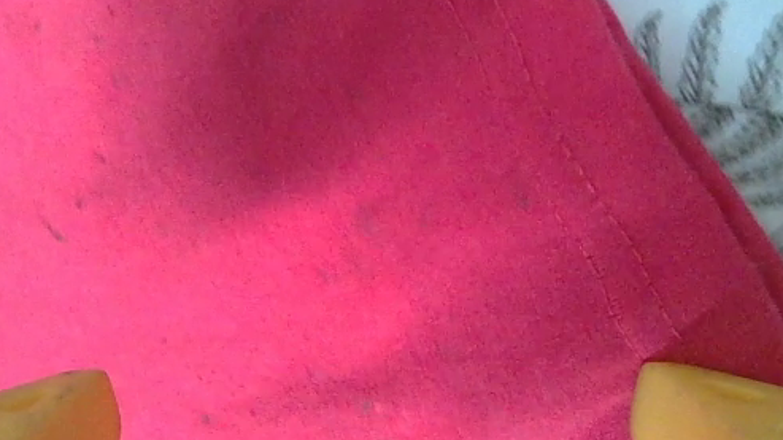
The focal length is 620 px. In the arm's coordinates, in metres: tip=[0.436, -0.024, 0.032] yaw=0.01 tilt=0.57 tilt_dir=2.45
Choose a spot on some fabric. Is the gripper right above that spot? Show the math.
Fabric: at (262, 116)
Where the gripper would land: (414, 358)
Gap right in the image ≈ -0.030 m
Gap up in the image ≈ 0.042 m
Image right, in the arm's axes = (cos(yaw), sin(yaw)) = (cos(0.01), sin(0.01)) = (1.000, 0.010)
Image up, in the arm's axes = (-sin(yaw), cos(yaw)) = (-0.010, 1.000)
Move = gap right × image right + gap up × image up = -0.030 × (1.000, 0.010) + 0.042 × (-0.010, 1.000) = (-0.030, 0.042) m
Goal = tip + move = (0.436, -0.024) + (-0.030, 0.042) = (0.406, 0.018) m
Length of the move = √((-0.030)² + 0.042²) = 0.052 m
Lined up (within 0.02 m)? 0.052 ≥ 0.02, so no
